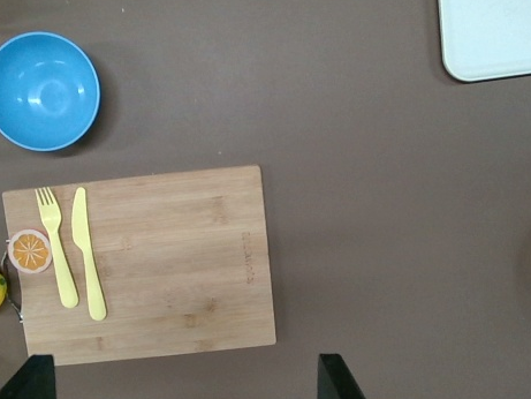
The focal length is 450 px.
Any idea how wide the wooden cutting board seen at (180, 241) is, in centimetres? ~32.3 cm
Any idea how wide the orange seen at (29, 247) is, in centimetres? ~5.4 cm
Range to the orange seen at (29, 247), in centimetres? ~57.0 cm
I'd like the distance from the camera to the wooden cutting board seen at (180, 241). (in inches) ~22.6 in
